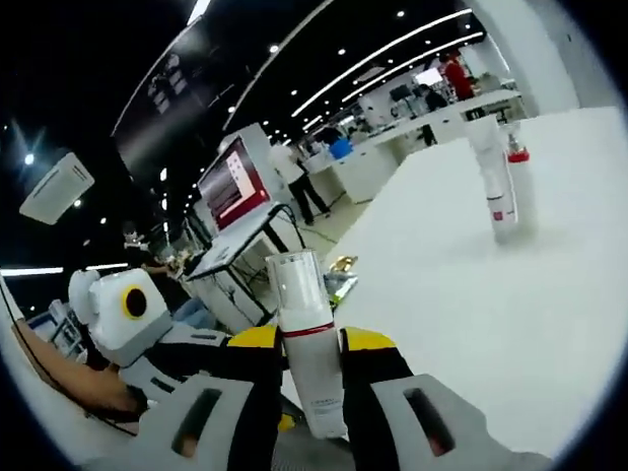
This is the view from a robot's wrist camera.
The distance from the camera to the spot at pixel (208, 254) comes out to 64.8 cm.
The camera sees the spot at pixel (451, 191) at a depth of 47.3 cm.
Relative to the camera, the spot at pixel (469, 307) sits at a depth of 21.1 cm.
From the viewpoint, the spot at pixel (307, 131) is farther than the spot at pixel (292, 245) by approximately 305.0 cm.
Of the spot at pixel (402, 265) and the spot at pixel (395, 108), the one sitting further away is the spot at pixel (395, 108).
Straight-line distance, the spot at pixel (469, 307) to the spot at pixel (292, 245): 204.6 cm.
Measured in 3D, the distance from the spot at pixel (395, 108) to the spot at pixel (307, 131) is 241.9 cm.
